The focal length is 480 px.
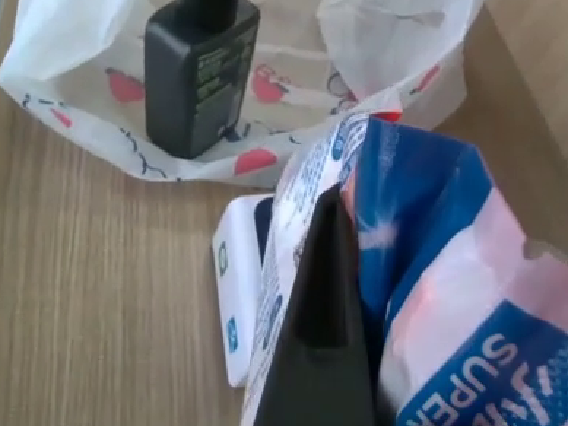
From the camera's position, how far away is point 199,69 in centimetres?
26.7

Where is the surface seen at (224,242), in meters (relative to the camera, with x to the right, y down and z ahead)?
(-0.033, 0.017, 0.269)

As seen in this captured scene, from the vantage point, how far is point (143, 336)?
0.263 m

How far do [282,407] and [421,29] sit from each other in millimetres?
394

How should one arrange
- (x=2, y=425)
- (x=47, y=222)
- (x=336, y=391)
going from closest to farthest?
1. (x=336, y=391)
2. (x=2, y=425)
3. (x=47, y=222)

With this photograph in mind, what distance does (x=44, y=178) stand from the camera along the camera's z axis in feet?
0.981

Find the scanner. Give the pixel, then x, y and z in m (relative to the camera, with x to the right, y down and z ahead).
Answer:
(241, 308), at (-0.020, 0.047, 0.236)

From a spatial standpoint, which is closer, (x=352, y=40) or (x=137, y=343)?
(x=137, y=343)

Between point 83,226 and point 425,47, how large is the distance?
11.31 inches

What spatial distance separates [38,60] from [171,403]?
0.634 feet

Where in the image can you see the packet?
(494, 327)

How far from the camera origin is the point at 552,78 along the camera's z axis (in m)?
0.445

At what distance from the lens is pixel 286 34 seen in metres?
0.423

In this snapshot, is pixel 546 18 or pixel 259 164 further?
pixel 546 18

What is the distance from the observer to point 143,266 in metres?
0.284

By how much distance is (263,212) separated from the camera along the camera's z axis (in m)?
0.258

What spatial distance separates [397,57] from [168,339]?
0.941 ft

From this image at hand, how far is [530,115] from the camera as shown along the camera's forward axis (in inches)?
17.75

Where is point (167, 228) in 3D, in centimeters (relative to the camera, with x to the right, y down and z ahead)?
(-7.1, 1.0, 30.1)
